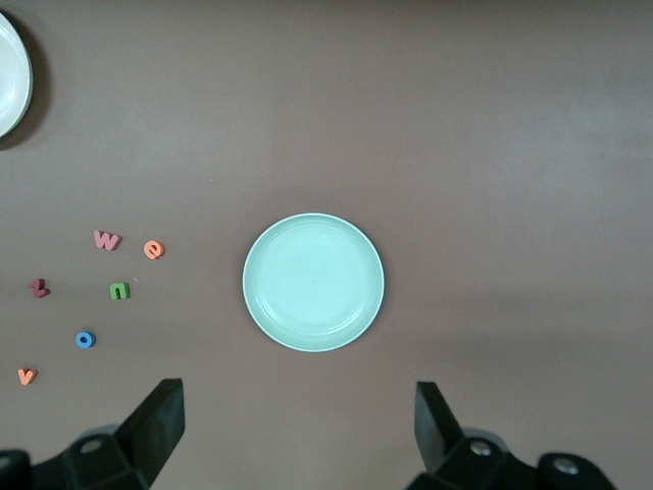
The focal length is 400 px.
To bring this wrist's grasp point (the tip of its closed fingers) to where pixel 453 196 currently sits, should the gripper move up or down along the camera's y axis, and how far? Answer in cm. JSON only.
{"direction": "up", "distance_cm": 13.0}

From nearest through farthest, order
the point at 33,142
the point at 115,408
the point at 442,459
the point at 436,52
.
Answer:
the point at 442,459, the point at 436,52, the point at 33,142, the point at 115,408

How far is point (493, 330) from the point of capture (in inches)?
22.60

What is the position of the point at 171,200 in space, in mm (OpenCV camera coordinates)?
(-228, -67, 571)

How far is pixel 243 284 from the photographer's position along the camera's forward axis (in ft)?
1.819

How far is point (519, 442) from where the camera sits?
59.2 cm

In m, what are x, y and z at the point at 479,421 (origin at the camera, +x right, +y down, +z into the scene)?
(0.226, 0.263, 0.591)

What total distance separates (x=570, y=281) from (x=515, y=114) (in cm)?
24.9

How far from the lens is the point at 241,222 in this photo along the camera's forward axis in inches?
22.45

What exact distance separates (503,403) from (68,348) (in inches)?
26.31

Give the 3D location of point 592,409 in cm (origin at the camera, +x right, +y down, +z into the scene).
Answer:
(39.2, 24.3, 58.2)

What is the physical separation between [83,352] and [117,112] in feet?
1.203

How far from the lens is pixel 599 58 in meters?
0.525

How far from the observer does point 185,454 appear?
619mm

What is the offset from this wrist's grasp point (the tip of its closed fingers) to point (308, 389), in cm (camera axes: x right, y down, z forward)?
(-2.0, 15.7, 43.3)

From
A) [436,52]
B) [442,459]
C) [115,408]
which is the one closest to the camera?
[442,459]

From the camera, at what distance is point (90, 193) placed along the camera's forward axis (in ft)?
1.884

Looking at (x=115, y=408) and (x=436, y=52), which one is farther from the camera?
(x=115, y=408)

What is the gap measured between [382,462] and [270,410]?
0.190 meters

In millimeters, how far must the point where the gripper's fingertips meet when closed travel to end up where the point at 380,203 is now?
421

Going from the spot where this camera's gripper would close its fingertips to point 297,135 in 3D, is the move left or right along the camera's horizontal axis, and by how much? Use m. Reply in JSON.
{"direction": "left", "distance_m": 0.033}

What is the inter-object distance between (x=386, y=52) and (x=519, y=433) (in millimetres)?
588

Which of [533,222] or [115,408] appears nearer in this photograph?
[533,222]

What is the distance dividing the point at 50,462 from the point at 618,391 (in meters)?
0.706

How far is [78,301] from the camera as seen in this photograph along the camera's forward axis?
23.44 inches

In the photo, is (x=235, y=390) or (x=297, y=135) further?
(x=235, y=390)

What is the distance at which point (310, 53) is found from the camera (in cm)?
53.8
